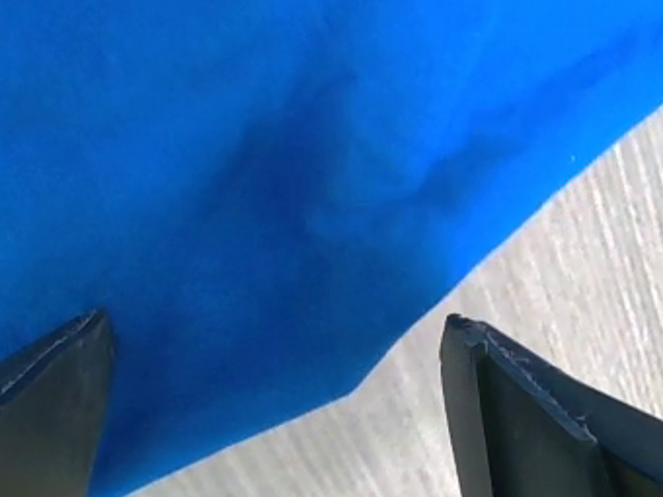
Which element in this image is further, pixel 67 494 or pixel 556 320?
pixel 556 320

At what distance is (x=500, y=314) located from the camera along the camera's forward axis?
0.204 metres

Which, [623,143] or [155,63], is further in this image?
[623,143]

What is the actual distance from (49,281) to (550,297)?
13.3 cm

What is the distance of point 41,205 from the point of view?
0.455 ft

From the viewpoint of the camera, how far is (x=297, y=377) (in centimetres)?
17.4

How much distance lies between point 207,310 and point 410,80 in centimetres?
6.6

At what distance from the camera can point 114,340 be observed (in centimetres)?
15.5

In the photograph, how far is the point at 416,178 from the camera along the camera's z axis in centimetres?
17.5

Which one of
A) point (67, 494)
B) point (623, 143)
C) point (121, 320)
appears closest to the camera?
point (67, 494)

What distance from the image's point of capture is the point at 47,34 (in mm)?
133

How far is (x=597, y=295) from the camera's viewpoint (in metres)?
0.221

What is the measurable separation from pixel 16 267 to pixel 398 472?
112 millimetres

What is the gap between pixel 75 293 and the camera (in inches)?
5.74

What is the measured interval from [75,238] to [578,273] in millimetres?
137

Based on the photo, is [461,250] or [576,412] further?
[461,250]

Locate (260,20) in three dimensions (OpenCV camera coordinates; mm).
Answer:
(-14, -45, 150)

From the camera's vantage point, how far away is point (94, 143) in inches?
5.53

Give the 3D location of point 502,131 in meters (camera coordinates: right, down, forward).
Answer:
(0.041, -0.028, 0.188)

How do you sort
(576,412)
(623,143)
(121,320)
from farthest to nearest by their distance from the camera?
(623,143)
(121,320)
(576,412)

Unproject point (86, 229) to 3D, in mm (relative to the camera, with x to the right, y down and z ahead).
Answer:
(-47, -4, 144)

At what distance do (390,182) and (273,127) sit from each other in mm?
30
